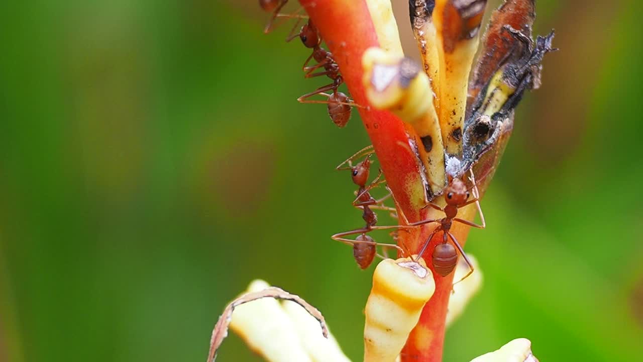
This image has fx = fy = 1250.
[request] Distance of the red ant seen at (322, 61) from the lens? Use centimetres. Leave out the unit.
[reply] 9.6
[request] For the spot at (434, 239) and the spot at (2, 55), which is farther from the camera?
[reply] spot at (2, 55)
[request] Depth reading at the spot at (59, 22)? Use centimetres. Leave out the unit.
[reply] 12.1
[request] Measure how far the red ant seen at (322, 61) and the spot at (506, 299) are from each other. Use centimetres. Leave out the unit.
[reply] 3.2
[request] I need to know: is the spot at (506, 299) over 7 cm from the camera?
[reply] Yep.
